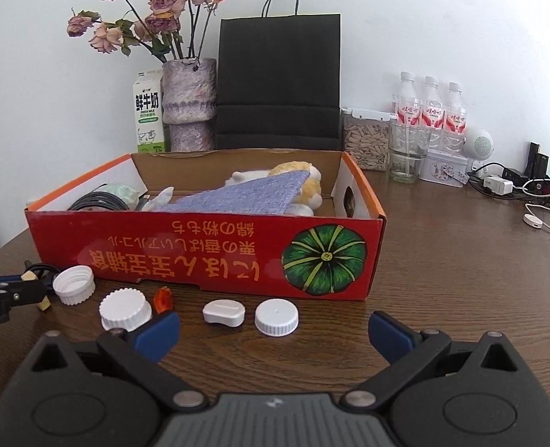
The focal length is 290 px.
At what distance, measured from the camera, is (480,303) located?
206 millimetres

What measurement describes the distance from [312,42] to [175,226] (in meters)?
0.487

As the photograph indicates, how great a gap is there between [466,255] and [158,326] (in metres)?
0.317

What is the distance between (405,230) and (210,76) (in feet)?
1.673

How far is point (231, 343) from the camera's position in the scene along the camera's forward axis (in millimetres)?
180

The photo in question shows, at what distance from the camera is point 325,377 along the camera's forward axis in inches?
6.10

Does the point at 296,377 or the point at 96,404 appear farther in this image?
the point at 296,377

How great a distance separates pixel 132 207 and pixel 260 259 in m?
0.181

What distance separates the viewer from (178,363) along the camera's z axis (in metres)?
0.162

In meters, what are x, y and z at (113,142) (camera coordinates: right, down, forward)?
(-0.487, -0.253, 0.771)

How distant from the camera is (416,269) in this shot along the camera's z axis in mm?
258

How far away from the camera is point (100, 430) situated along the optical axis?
3.7 centimetres

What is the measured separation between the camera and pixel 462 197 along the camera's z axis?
0.463 m

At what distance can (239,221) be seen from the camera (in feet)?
0.634

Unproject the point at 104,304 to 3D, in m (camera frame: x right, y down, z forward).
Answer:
(-0.128, 0.058, 0.185)

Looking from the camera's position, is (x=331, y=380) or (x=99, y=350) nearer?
(x=99, y=350)

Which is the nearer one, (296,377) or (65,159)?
(296,377)
